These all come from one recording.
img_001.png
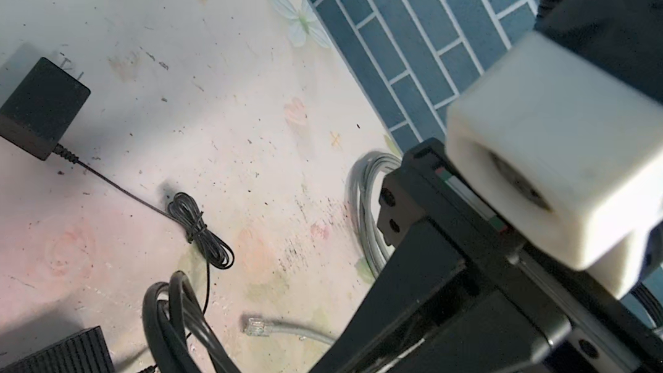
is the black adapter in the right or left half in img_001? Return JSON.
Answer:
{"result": "left"}
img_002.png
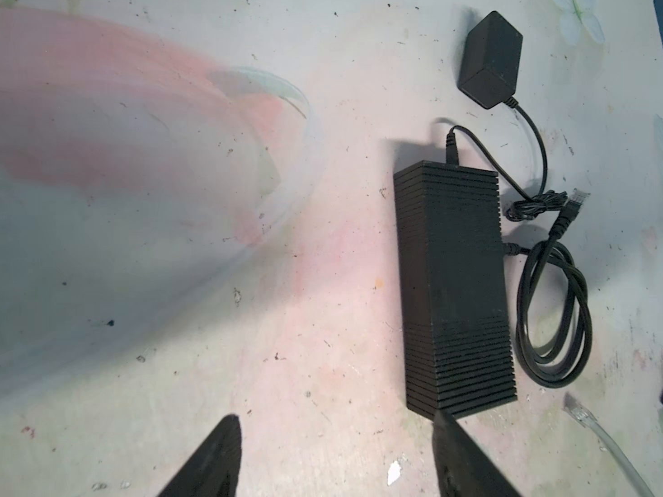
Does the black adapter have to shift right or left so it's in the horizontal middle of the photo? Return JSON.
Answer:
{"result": "left"}
